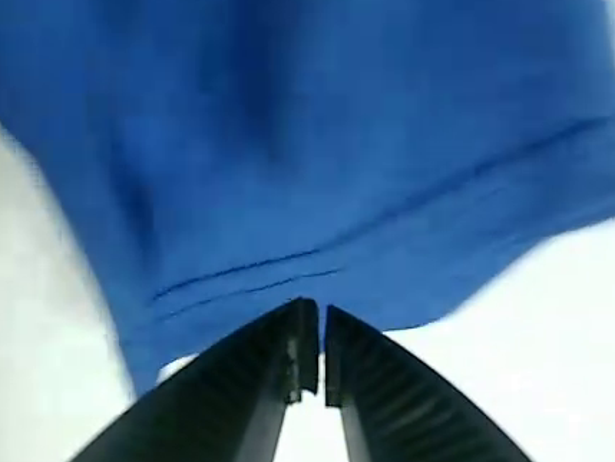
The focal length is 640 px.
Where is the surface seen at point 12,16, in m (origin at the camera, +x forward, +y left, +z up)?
(0.166, 0.073, 0.053)

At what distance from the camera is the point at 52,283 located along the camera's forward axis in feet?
0.639

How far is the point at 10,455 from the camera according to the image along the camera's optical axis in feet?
0.702

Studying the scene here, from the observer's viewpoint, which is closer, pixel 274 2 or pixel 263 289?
pixel 274 2

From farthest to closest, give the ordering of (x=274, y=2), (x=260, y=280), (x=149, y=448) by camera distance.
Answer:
(x=260, y=280), (x=274, y=2), (x=149, y=448)

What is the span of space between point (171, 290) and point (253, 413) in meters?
0.101

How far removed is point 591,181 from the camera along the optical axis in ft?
0.595

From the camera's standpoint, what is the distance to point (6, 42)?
16.8cm

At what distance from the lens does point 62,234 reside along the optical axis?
0.190 m

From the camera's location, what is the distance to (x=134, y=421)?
0.097 m

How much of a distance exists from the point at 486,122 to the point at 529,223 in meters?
0.033

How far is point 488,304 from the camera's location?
0.200 metres

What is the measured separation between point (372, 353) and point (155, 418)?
0.126 ft

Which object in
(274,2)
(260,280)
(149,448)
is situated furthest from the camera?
(260,280)

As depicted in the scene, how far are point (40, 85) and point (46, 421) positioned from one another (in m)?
0.105

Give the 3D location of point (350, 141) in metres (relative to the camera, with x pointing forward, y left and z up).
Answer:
(0.177, -0.012, 0.025)

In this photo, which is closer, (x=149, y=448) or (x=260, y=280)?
(x=149, y=448)

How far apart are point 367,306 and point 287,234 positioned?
35mm

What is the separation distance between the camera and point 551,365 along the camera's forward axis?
207mm

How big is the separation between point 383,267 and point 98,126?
0.291 ft

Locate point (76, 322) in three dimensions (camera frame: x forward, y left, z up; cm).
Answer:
(19.9, 6.9, -2.7)

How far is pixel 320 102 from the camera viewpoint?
17.2cm
